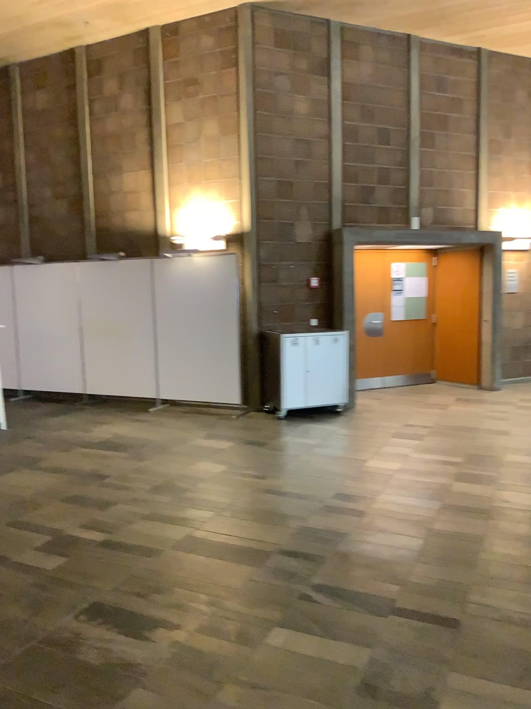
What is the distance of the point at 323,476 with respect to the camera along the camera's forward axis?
15.5 feet

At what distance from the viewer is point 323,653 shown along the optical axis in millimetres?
2439

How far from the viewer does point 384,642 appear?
8.21 feet

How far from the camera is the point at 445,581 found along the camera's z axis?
3.00m

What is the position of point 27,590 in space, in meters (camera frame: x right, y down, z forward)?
(-1.22, 1.21, 3.02)

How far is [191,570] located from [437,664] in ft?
4.49

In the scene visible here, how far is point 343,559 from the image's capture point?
3275 mm

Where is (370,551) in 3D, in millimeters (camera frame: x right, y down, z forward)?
(592, 1130, 3369)

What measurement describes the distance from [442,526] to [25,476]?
131 inches

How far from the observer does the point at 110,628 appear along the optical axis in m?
2.65

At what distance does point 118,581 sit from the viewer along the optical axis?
10.1ft

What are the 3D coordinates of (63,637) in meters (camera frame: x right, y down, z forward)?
(-0.89, 1.25, 2.60)

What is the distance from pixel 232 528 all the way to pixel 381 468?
165cm

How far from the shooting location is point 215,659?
241 centimetres

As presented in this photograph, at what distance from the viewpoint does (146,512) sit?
4031 millimetres
